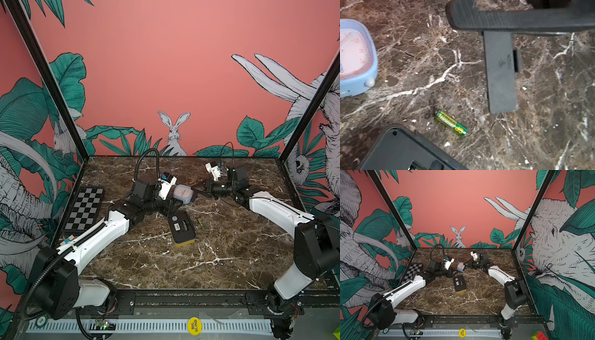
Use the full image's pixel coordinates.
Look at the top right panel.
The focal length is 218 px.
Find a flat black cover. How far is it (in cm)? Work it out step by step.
Location: (501, 73)
Edge pixels: (497, 31), (504, 112)
Apparent span = √((504 - 497)² + (112 - 31)²) = 81 px
Real span ≈ 4.4 cm
Distance = focal length × real span / apparent span = 218 × 4.4 / 81 = 11.8 cm
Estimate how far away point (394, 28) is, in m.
0.348
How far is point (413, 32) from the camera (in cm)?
35.9
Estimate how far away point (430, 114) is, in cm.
30.9
